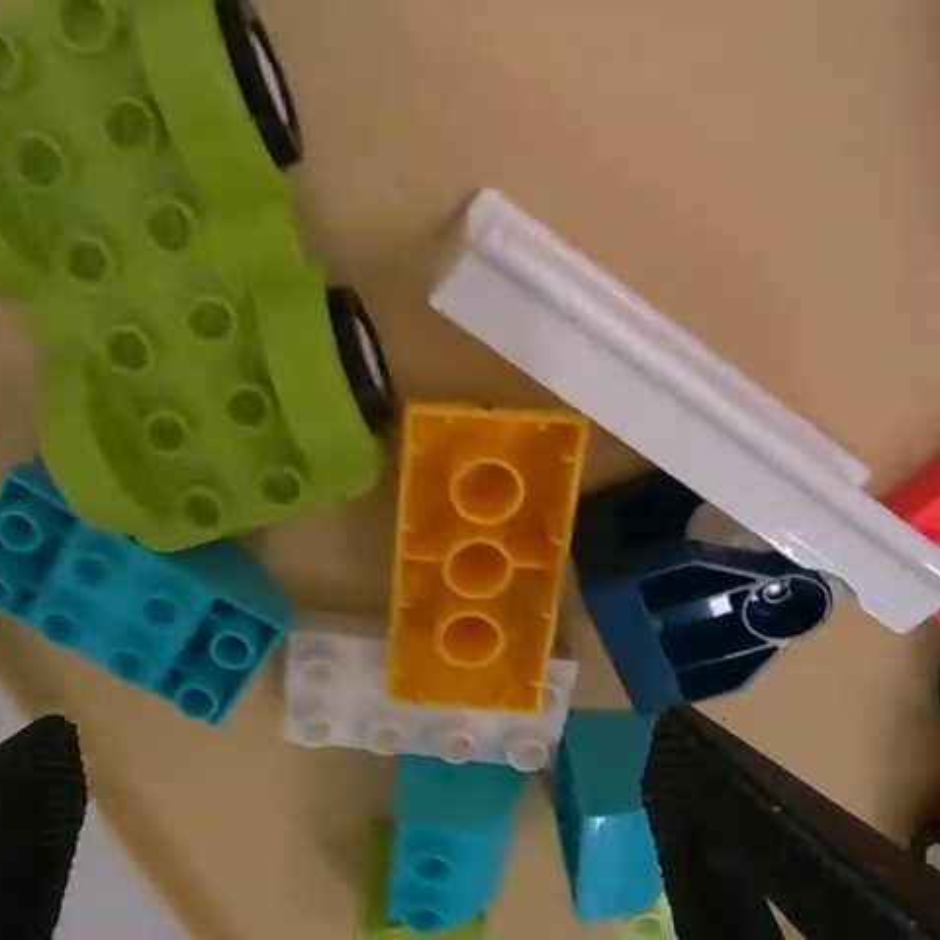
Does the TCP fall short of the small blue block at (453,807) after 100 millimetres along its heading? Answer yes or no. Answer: no
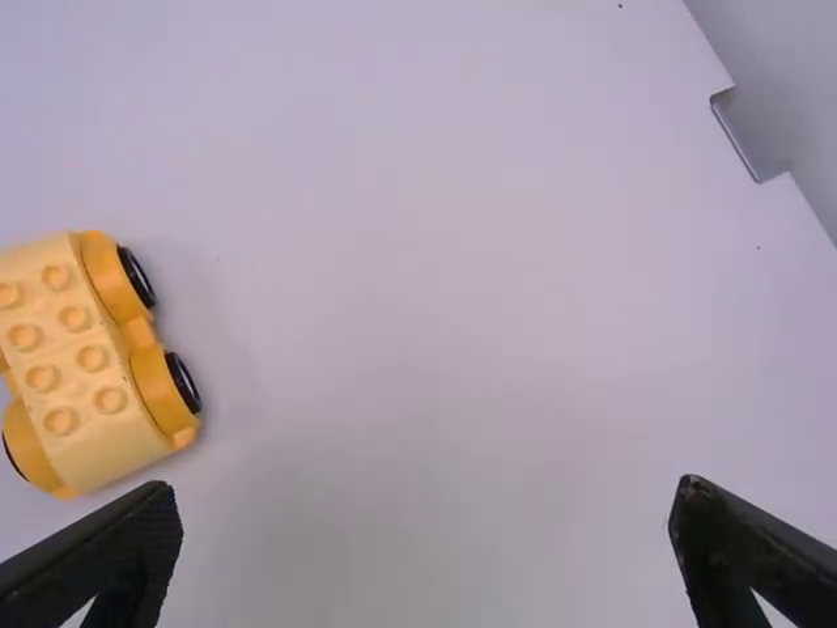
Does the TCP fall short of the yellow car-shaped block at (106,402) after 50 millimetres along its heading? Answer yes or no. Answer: yes
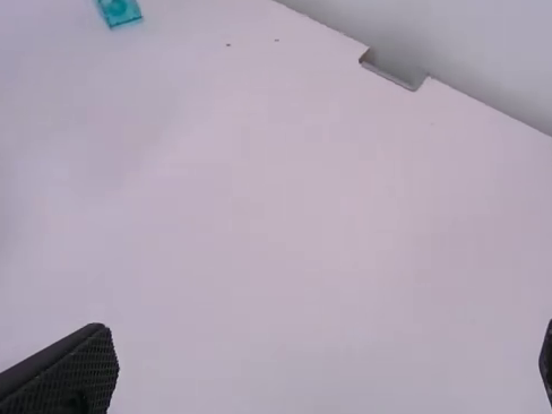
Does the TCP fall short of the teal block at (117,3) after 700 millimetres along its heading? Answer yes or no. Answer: no
